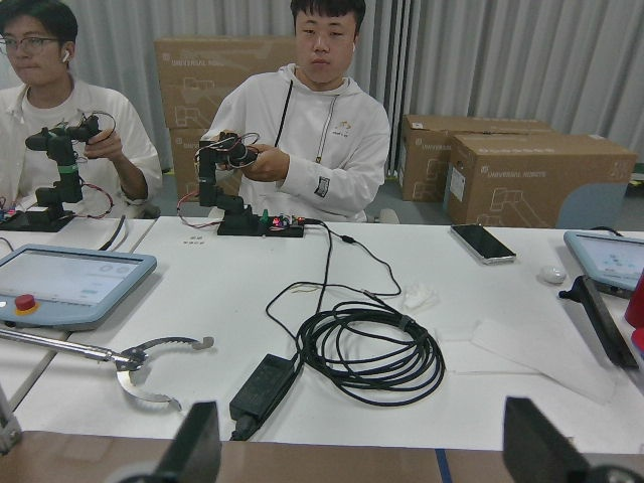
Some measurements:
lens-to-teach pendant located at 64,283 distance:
80.8 centimeters
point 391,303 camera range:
80.0 centimeters
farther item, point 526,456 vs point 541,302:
point 541,302
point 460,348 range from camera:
68.8 centimeters
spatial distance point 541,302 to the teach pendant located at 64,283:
82.1 centimeters
